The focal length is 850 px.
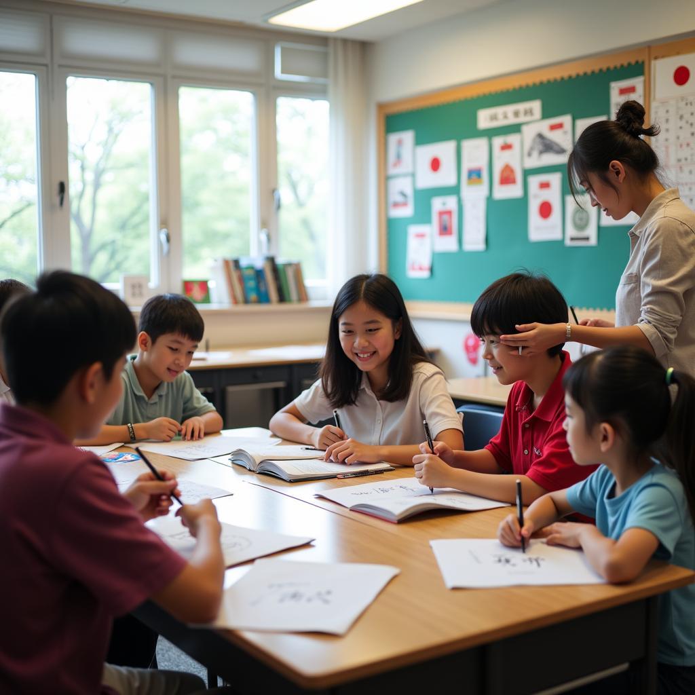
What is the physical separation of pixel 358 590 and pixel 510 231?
141 inches

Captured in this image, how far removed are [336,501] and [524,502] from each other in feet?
1.29

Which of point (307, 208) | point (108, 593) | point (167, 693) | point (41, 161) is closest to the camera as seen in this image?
point (108, 593)

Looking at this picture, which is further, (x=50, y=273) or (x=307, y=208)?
(x=307, y=208)

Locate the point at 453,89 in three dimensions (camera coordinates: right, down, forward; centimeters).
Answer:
(60, -147, 485)

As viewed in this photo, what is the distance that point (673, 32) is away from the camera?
3.62 meters

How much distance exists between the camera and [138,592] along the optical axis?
3.61ft

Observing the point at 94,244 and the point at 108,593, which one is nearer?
the point at 108,593

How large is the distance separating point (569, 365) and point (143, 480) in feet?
3.39

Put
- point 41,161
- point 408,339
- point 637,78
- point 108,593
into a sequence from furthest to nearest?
1. point 41,161
2. point 637,78
3. point 408,339
4. point 108,593

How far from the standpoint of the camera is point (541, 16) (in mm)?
4238

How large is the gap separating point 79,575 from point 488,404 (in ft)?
7.93

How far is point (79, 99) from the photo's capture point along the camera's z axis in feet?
15.3

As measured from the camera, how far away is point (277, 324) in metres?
5.29

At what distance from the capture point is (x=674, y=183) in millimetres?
3670

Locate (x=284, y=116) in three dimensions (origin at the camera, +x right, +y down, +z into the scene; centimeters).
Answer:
(-40, -146, 536)

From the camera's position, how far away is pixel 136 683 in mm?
1414

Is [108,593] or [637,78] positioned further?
[637,78]

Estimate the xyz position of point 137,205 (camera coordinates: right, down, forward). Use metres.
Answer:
(-1.22, -0.82, 4.91)

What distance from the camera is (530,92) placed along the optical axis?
4371 mm

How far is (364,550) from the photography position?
1.46 meters

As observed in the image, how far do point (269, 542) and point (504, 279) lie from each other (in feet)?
2.84

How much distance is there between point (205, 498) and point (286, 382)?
8.20 ft
